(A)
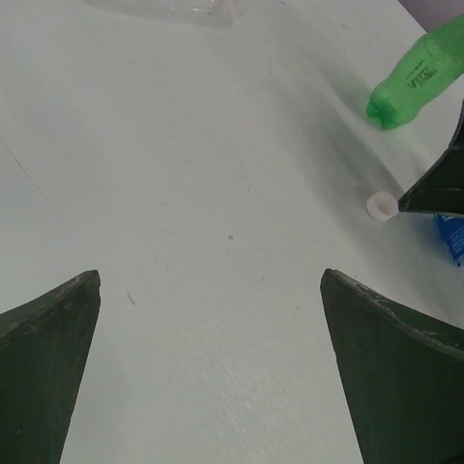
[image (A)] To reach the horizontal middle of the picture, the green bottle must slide left.
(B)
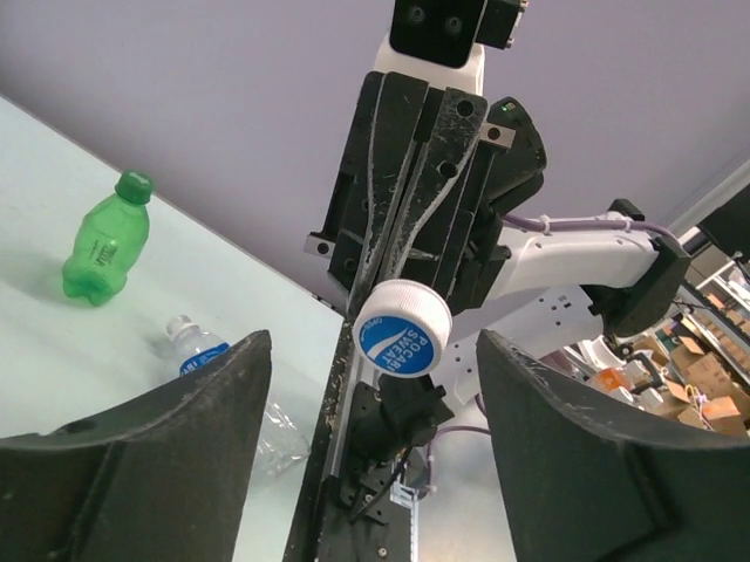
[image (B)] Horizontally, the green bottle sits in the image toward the left.
